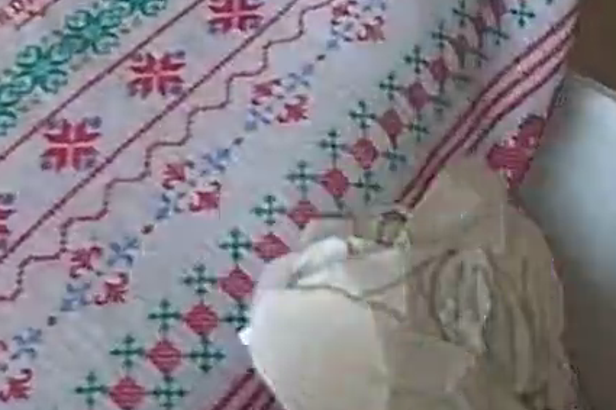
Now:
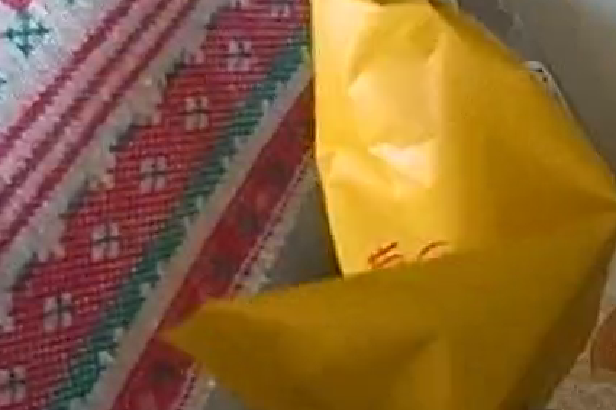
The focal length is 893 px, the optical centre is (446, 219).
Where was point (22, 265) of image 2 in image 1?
out of view
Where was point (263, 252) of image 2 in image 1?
out of view
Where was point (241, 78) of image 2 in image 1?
hidden
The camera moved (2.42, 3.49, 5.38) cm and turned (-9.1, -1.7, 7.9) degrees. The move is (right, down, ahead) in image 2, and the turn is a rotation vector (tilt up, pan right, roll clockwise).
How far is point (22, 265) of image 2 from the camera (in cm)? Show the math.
In image 1: out of view, so can't triangulate
Depth: about 12.6 cm
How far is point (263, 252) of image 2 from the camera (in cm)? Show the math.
In image 1: out of view, so can't triangulate
Depth: about 17.5 cm
